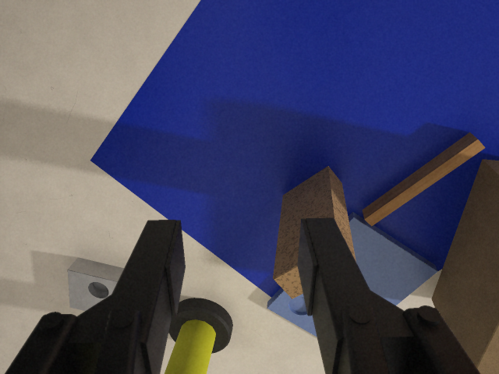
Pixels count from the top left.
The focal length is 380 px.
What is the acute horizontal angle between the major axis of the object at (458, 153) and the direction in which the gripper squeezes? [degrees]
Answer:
47
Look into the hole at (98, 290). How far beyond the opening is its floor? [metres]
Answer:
0.013
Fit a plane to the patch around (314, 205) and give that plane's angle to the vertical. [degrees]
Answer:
0
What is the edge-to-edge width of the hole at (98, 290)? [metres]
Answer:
0.028
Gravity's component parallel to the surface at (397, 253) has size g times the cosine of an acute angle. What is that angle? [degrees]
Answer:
90
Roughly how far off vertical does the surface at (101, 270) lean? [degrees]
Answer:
0
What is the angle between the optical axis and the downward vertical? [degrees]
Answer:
28
